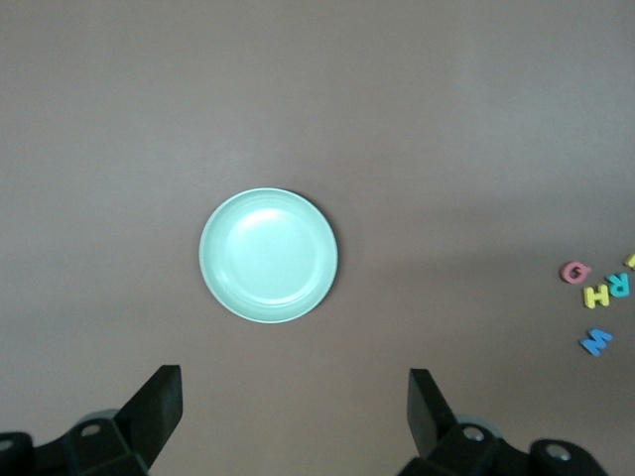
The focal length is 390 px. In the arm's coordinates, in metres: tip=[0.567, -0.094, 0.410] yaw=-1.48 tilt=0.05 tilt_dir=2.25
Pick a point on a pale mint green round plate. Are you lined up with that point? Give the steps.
Pale mint green round plate: pixel (268, 252)
Spot straight below the gripper: (324, 253)
Error right in the image ≈ -0.084 m
Error up in the image ≈ 0.002 m
Image right, in the arm's axes = (cos(yaw), sin(yaw)) = (cos(-1.48), sin(-1.48)) = (0.091, -0.996)
Image up, in the arm's axes = (-sin(yaw), cos(yaw)) = (0.996, 0.091)
Move = error right × image right + error up × image up = -0.084 × (0.091, -0.996) + 0.002 × (0.996, 0.091) = (-0.006, 0.084) m
New position = tip + move = (0.567, -0.094) + (-0.006, 0.084) = (0.561, -0.010) m
Length of the move = √((-0.006)² + 0.084²) = 0.084 m
Lined up (within 0.02 m)? 0.084 ≥ 0.02, so no
